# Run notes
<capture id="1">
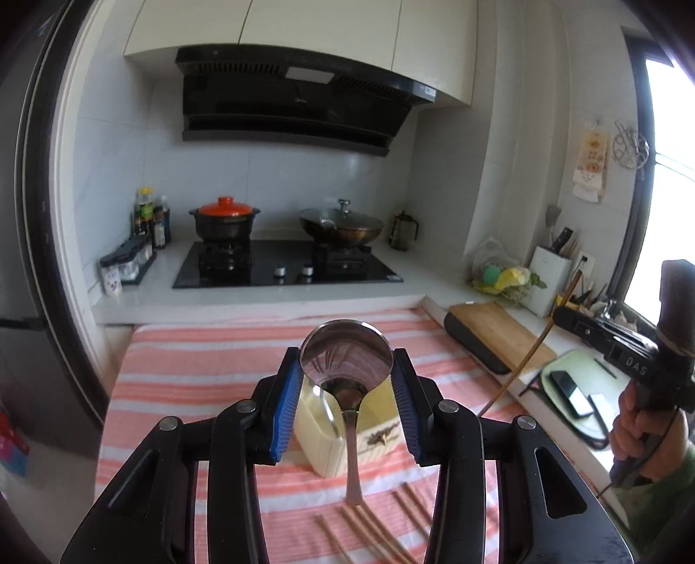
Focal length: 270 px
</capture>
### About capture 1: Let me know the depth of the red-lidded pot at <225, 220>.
Approximately 758mm

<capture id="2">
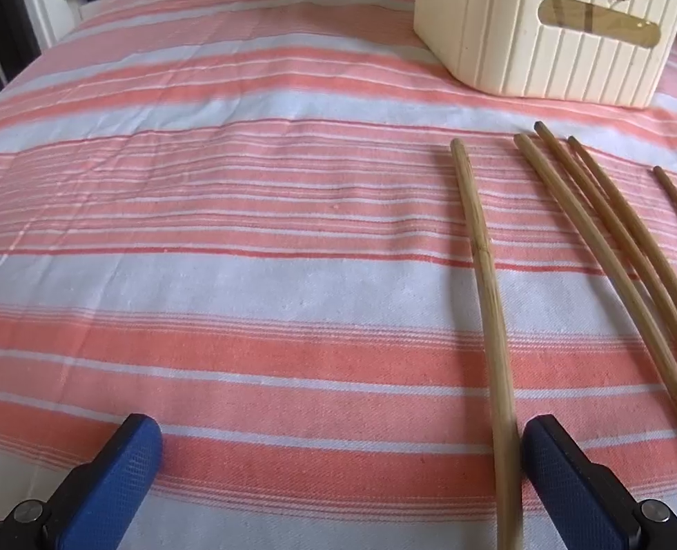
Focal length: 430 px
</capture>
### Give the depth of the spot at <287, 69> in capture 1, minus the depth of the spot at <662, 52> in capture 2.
452mm

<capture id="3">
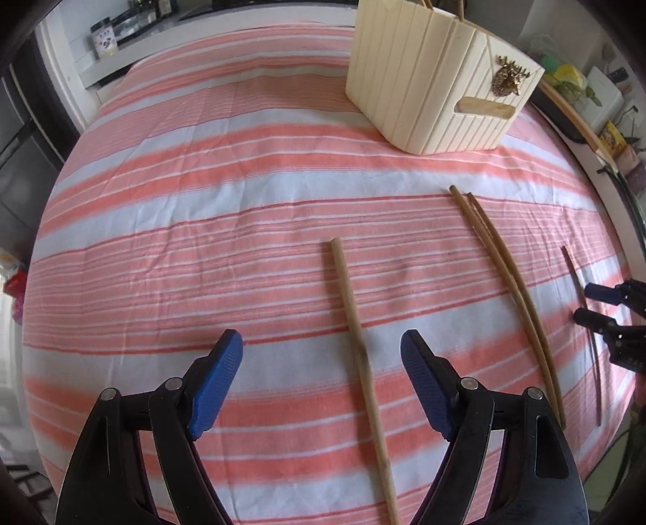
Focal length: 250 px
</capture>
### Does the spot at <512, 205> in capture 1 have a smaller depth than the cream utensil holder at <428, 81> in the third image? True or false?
False

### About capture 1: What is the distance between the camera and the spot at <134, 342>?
Approximately 497mm

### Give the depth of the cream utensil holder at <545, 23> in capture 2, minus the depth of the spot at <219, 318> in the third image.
53mm

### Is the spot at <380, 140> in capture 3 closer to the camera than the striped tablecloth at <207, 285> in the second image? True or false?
False

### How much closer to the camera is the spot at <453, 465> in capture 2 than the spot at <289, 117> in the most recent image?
87mm

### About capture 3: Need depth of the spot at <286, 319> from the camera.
Approximately 129mm

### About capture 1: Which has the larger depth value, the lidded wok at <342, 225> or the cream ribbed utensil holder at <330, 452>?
The lidded wok

